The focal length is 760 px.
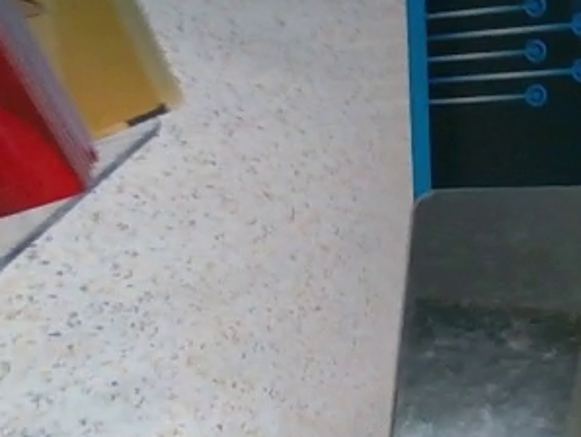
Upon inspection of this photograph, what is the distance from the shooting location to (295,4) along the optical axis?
0.461 m

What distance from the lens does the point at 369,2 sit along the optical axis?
556 millimetres

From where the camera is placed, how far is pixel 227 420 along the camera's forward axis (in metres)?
0.388

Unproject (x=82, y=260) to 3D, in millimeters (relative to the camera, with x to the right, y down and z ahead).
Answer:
(-79, 17, 308)

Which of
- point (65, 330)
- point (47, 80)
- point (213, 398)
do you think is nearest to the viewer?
point (47, 80)

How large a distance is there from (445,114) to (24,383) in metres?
0.494

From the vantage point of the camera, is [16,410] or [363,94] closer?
[16,410]

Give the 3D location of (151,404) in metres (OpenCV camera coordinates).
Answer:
(-0.060, 0.082, 0.339)

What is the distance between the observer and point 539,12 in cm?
64.2

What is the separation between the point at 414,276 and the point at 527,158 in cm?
59.7

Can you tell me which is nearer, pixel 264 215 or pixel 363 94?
pixel 264 215

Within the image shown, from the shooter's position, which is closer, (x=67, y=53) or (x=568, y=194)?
(x=568, y=194)

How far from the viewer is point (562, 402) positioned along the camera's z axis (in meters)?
0.108

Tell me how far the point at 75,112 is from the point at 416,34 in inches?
19.58

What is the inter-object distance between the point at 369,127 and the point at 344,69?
0.171 feet

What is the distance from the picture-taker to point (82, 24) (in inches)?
8.59

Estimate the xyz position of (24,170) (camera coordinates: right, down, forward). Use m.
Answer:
(-0.067, -0.012, 0.210)

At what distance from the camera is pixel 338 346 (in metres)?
0.500

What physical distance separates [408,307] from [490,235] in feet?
0.047

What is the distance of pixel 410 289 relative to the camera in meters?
0.095

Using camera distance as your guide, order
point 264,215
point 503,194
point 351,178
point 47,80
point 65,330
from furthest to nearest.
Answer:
point 351,178 > point 264,215 > point 65,330 > point 47,80 > point 503,194

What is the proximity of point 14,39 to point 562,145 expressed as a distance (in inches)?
21.02

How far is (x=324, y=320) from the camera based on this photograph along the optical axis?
0.484 m
